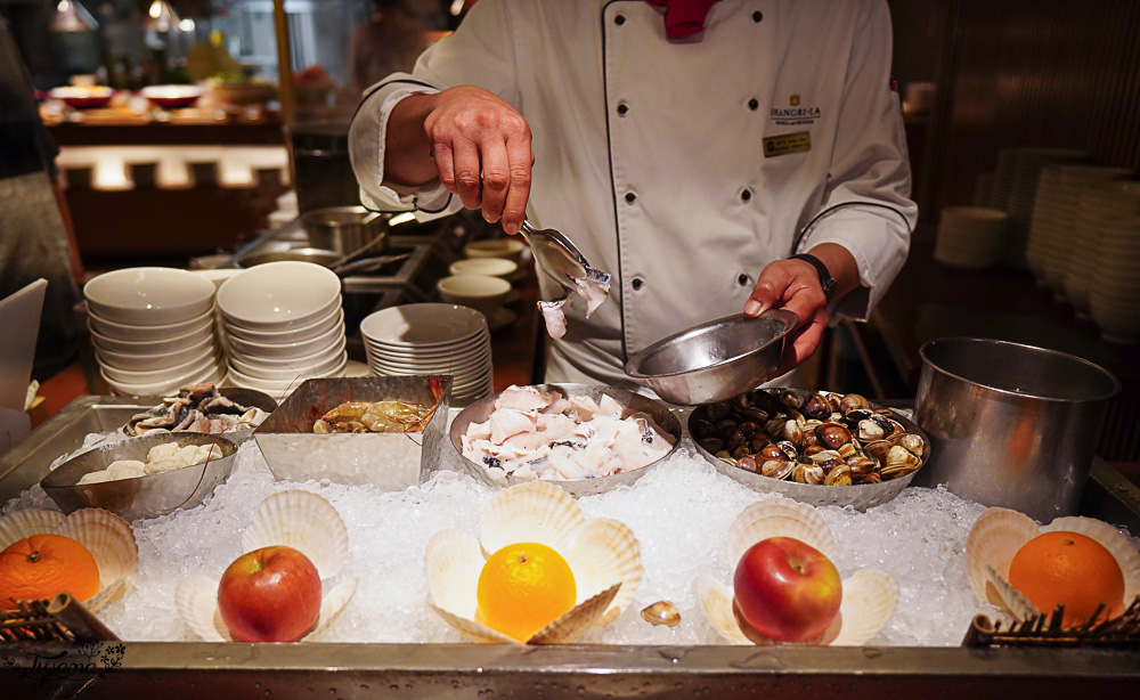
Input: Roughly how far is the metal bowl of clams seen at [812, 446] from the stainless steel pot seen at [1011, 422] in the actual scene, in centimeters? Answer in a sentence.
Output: The estimated distance from the stainless steel pot seen at [1011, 422] to the metal bowl of clams seen at [812, 446] is 16.3 cm.
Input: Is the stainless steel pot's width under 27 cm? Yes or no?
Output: Yes.
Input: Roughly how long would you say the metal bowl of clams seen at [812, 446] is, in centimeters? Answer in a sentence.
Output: Physically, the metal bowl of clams seen at [812, 446] is about 21.4 cm in length.
